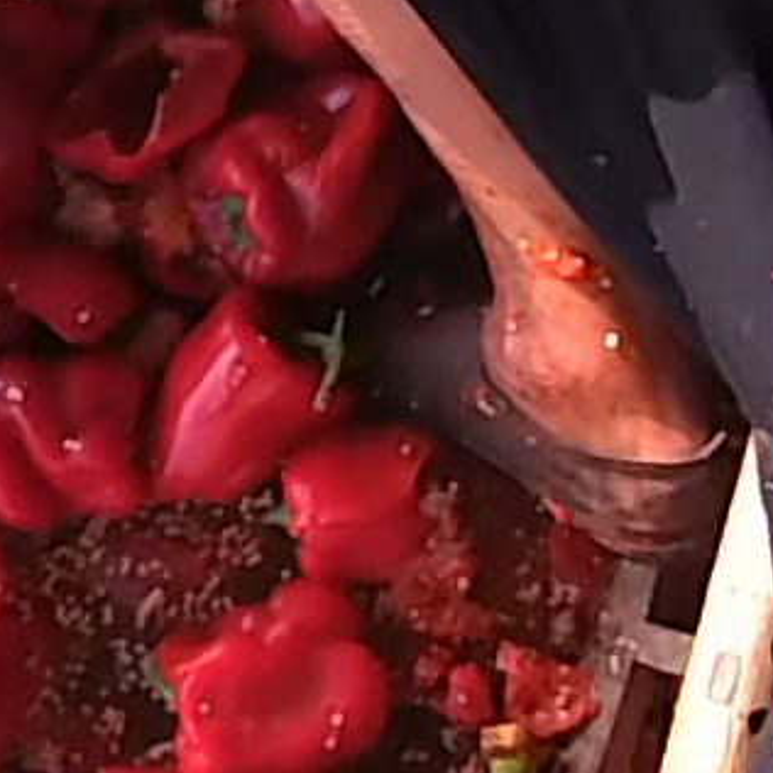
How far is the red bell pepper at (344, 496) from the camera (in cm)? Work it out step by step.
Edges: (353, 426), (353, 587)
Real size ≈ 7.4 cm
Size in the image = 587 − 426 = 161 px
Focal length ≈ 1370 px
Depth = focal length × real size / size in the image = 1370 × 7.4 / 161 = 63.0 cm
